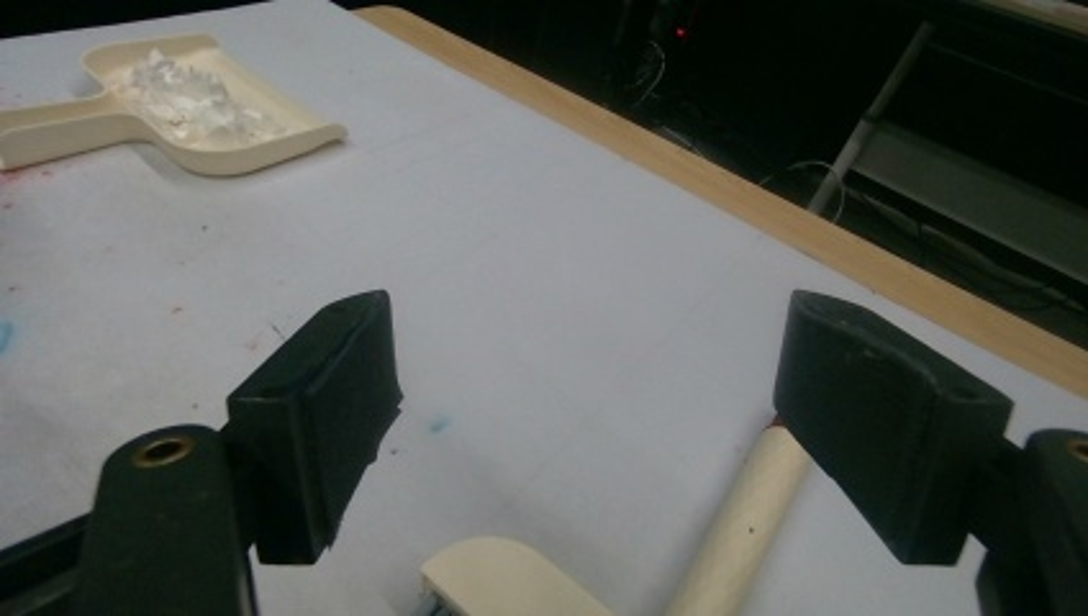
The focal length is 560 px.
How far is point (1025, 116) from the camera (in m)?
1.24
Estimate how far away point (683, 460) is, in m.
0.25
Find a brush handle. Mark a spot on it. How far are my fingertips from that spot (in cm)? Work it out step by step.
Where the fingertips would meet: pixel (587, 340), depth: about 11.2 cm
Brush handle: pixel (753, 509), depth: about 23.3 cm
Forward = object depth - fingertip depth = 23.3 - 11.2 = 12.1 cm
Right of the fingertips: about 7.9 cm
Down from the fingertips: about 7.8 cm
Distance = sqrt(forward^2 + right^2 + down^2) = sqrt(12.1^2 + 7.9^2 + 7.8^2) = 16.4 cm
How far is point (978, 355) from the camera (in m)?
0.33
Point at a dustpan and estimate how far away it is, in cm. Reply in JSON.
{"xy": [232, 134], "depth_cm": 33.7}
